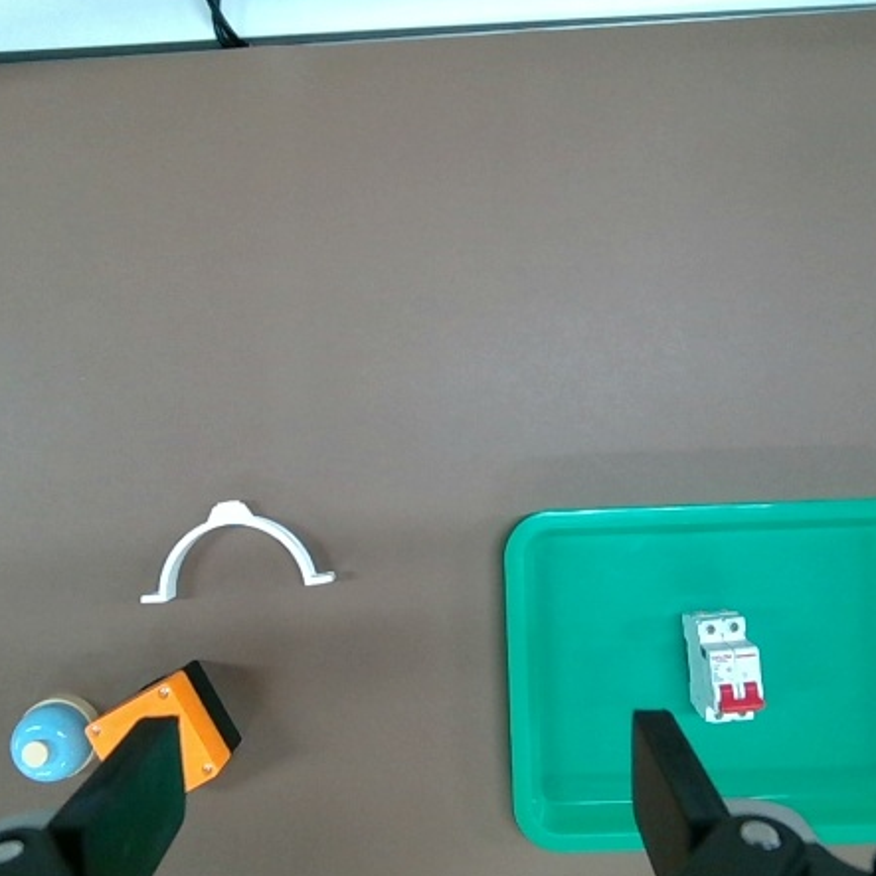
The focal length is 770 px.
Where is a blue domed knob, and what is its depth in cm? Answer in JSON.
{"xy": [50, 750], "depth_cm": 57.5}
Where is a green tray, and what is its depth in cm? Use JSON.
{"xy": [833, 582], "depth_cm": 60.5}
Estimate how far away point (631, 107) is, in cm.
60.6
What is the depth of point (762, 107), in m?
0.604
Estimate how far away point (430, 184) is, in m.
0.609
